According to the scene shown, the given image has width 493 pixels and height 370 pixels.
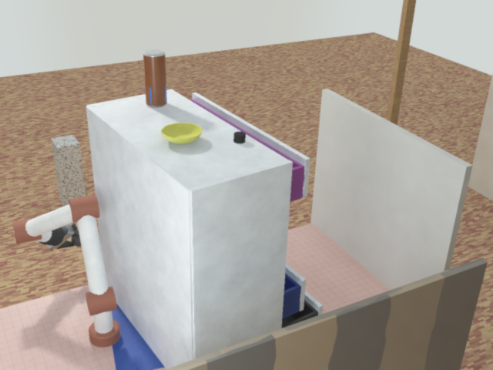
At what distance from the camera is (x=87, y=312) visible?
1671 mm

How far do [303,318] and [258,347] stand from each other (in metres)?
0.359

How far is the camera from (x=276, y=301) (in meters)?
1.408

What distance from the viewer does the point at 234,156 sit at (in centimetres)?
127.0

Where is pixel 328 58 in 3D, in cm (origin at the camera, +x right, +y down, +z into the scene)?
(86.0, -132.1, 637.8)

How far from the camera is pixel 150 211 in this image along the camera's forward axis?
132.0 cm

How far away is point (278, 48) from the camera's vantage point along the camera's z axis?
667.0 cm

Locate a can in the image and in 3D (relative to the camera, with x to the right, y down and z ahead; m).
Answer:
(155, 78), at (-0.221, -0.258, 1.469)

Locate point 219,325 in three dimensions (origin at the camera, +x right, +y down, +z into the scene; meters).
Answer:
(-0.060, 0.307, 1.329)

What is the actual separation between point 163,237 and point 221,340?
0.888ft

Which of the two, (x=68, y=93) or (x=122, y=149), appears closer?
(x=122, y=149)

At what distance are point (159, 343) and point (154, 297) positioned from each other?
0.427ft

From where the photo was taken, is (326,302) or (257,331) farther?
(326,302)

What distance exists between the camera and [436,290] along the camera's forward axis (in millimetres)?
1411

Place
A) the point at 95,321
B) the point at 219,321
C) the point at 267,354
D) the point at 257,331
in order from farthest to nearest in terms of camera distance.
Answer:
the point at 95,321 → the point at 257,331 → the point at 219,321 → the point at 267,354

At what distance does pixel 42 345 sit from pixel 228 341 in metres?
0.517

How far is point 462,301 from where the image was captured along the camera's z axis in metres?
1.484

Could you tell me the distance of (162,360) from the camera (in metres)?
1.498
